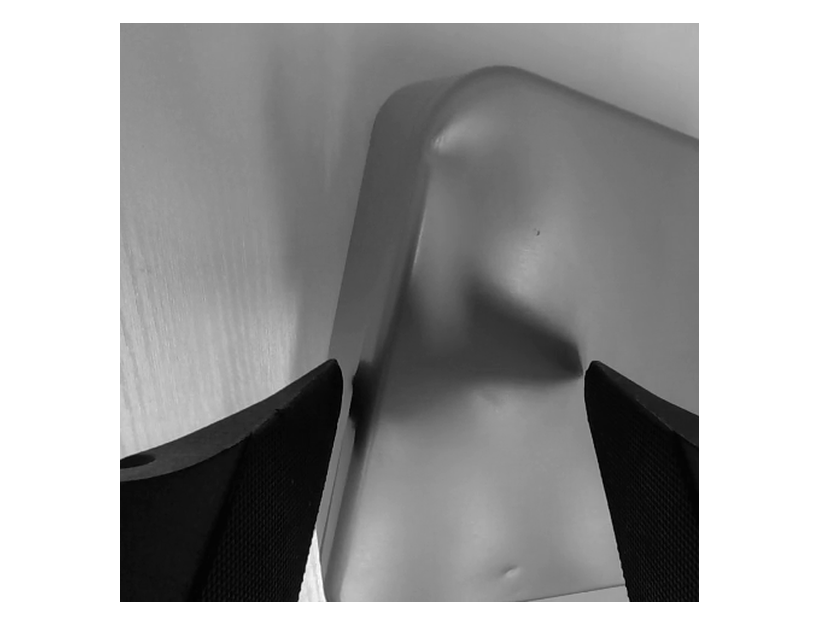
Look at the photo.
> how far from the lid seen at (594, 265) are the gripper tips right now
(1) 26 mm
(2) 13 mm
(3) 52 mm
3
